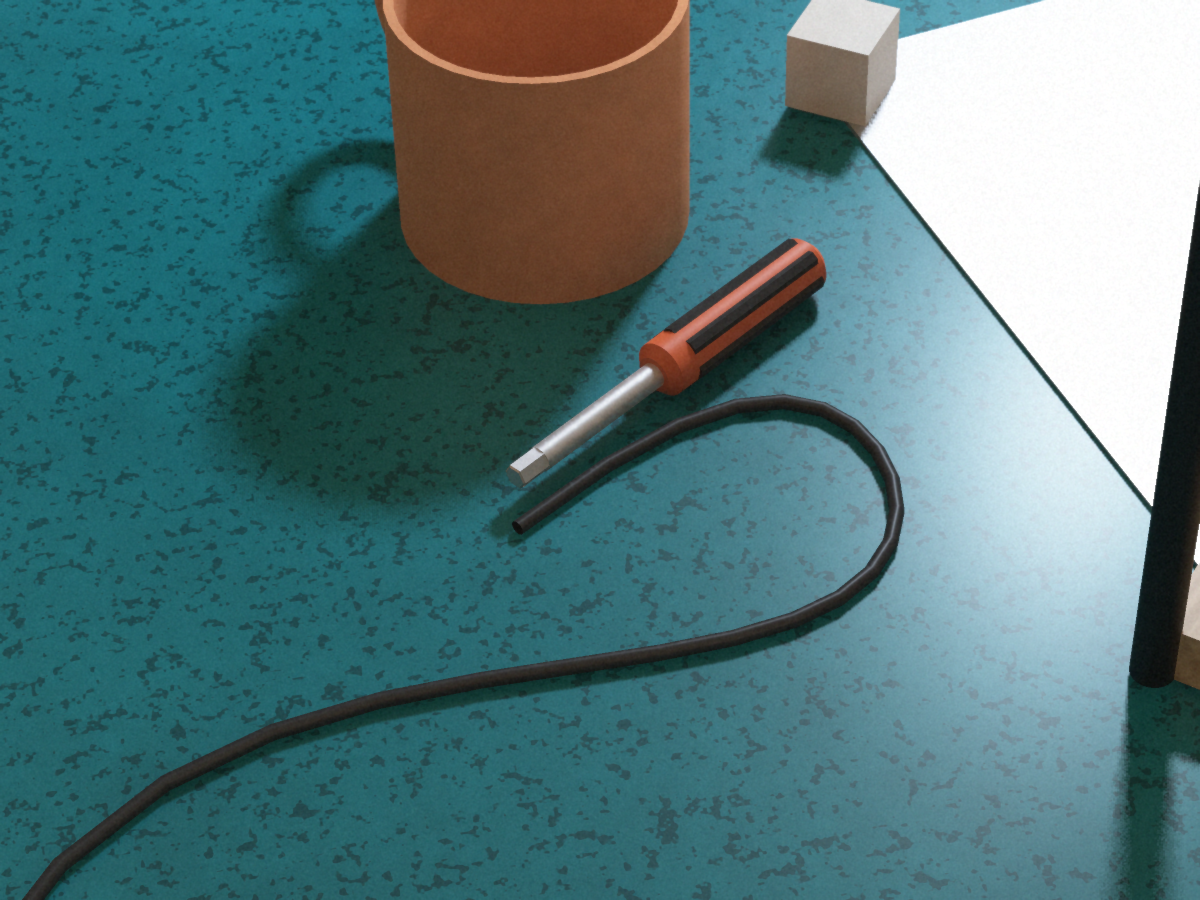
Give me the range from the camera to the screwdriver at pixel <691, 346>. approx. 86.3 cm
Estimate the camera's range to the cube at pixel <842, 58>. approx. 94.8 cm
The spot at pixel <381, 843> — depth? approx. 75.3 cm
